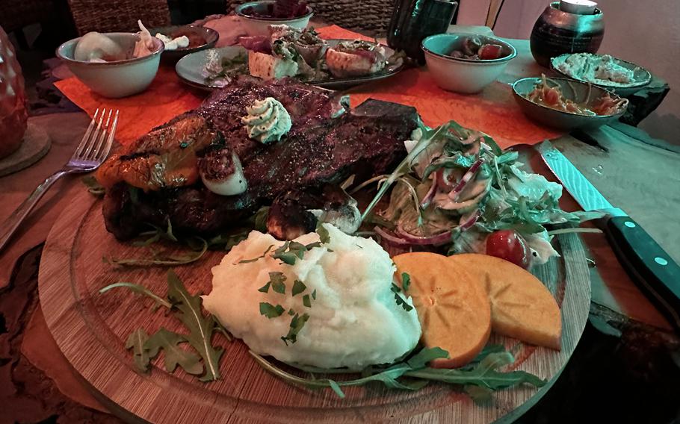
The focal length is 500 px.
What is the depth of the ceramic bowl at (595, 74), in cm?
67.5
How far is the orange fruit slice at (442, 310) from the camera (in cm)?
33.1
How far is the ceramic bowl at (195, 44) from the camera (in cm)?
72.5
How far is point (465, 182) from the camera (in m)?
0.420
